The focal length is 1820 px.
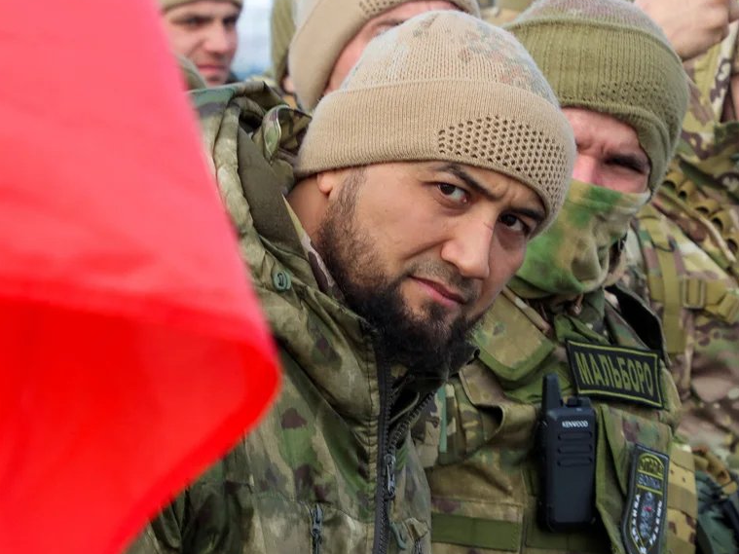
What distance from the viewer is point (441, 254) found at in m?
3.24

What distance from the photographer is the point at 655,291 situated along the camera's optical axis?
16.4ft

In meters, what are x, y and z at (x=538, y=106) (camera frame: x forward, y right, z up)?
(3.41, 0.32, 0.32)

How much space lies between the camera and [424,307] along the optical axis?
319 cm

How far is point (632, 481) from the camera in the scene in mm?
3957

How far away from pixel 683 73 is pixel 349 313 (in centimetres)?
185

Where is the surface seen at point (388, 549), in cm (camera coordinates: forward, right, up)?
(314, 3, -47)

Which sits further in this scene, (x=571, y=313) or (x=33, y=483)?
(x=571, y=313)

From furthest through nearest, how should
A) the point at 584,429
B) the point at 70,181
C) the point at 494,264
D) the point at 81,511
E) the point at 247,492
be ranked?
the point at 584,429 → the point at 494,264 → the point at 247,492 → the point at 81,511 → the point at 70,181

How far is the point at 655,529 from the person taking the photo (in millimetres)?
4009

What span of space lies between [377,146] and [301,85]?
2141 millimetres

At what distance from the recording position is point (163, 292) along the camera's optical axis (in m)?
1.00

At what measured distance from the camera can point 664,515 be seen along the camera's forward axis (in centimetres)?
406

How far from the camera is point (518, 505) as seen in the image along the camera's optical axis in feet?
12.6

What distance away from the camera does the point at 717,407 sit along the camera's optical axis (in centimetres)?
516

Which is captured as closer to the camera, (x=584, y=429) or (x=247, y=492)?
(x=247, y=492)

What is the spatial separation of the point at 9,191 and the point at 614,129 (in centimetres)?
350

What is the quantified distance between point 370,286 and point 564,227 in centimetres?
109

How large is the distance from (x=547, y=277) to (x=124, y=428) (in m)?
2.95

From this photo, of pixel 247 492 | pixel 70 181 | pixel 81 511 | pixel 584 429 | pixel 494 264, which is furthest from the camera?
pixel 584 429

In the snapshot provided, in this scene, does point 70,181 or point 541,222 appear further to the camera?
point 541,222

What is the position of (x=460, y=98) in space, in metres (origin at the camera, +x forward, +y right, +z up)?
(3.34, 0.17, 0.33)

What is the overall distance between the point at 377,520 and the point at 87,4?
6.82 feet
